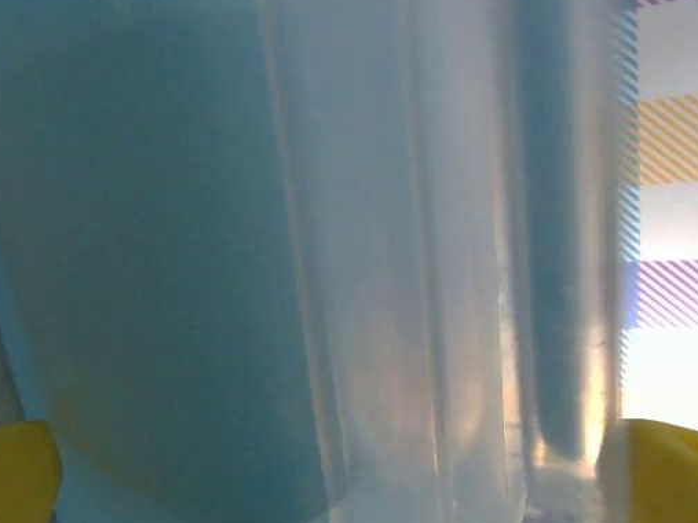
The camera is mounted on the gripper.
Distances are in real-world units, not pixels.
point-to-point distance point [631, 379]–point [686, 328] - 9 cm
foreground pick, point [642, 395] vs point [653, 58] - point [653, 58]
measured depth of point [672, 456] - 8 cm
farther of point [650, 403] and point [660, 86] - point [650, 403]
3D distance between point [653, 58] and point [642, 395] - 40 cm
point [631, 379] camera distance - 67 cm
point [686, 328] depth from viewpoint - 62 cm
